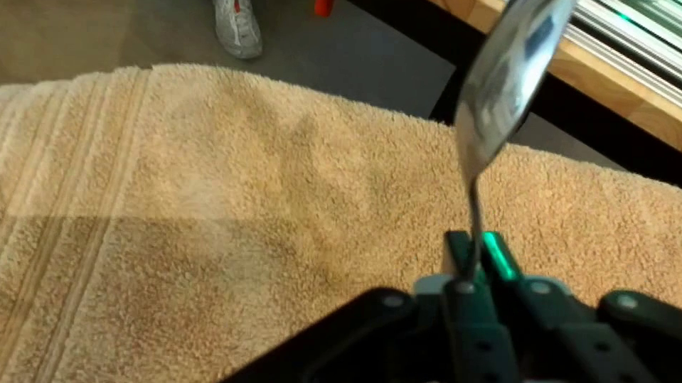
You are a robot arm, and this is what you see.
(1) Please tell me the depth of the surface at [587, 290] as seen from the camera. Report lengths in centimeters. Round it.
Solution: About 31 cm from the camera.
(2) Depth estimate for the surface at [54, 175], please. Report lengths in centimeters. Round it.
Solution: Roughly 28 cm from the viewpoint.
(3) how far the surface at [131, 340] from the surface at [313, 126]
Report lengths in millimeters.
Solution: ~160 mm
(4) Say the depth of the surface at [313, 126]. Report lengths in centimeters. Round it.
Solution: Roughly 33 cm from the viewpoint.
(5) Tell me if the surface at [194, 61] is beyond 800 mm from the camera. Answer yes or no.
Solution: yes
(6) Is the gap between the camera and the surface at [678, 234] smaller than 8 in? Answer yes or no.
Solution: no
